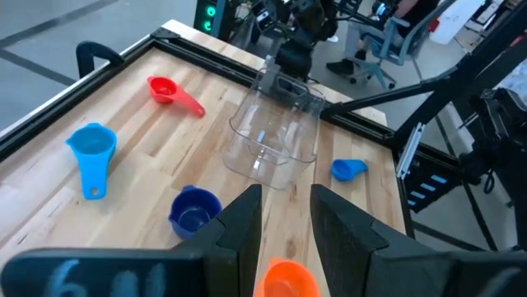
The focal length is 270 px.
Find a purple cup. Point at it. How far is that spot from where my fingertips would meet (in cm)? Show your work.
Where the fingertips would meet: at (289, 197), depth ≈ 11.0 cm
Purple cup: at (196, 205), depth ≈ 44.5 cm
Ahead = object depth − fingertip depth = 44.5 − 11.0 = 33.5 cm
Right of the fingertips ≈ -12.5 cm
Down from the fingertips ≈ 7.3 cm
Distance = √(ahead² + right² + down²) = √(33.5² + (-12.5)² + 7.3²) = 36.5 cm
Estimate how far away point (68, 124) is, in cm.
47.8
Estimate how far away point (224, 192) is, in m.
0.495
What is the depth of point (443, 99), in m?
0.635
